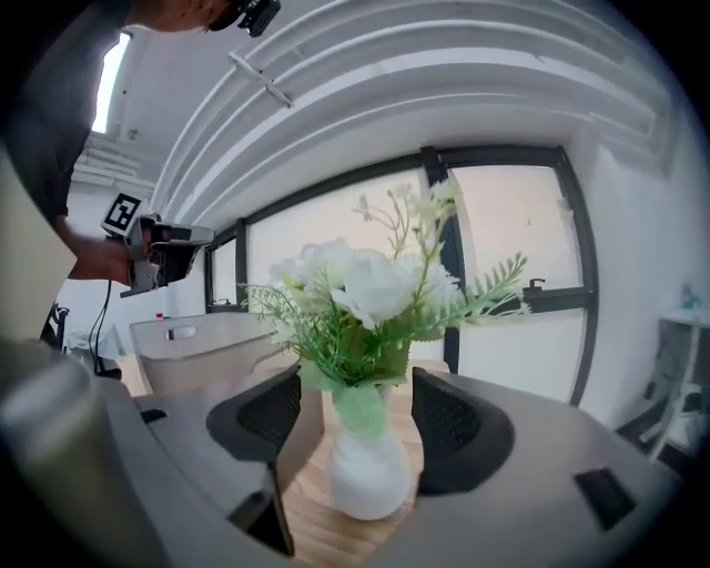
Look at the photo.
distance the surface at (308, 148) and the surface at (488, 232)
About 1.037 m
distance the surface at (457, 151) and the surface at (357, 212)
About 0.679 m
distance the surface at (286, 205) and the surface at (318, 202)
About 0.288 m
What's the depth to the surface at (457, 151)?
About 0.681 m
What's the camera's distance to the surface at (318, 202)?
About 1.100 m
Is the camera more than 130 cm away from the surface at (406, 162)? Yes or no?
No
